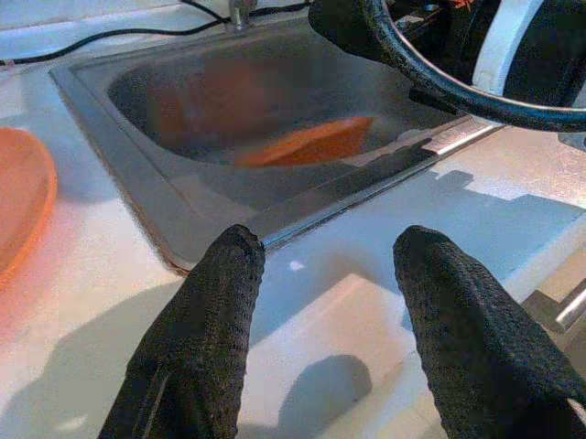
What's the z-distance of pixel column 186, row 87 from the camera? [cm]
About 47 cm.
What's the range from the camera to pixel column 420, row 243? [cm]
Around 9 cm.
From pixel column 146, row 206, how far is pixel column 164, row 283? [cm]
About 5 cm, straight-line.
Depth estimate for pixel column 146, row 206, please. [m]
0.19 m, roughly.
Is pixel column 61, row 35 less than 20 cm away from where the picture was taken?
no
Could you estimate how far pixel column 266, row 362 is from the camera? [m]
Close to 0.12 m.
